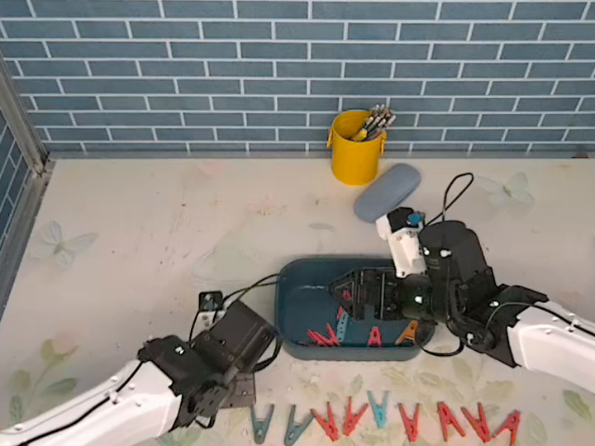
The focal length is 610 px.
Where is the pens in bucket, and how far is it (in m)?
(380, 118), 1.057 m
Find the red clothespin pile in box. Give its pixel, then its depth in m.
(376, 335), 0.961 m
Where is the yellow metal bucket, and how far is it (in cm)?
(356, 162), 117.0 cm
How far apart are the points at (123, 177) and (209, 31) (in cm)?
34.6
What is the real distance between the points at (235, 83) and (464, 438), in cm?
72.0
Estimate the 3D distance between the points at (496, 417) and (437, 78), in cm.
59.7
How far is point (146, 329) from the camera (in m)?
0.992
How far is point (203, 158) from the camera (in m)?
1.268
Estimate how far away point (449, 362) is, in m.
0.954
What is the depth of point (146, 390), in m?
0.554
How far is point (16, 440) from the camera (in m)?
0.465
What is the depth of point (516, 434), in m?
0.878
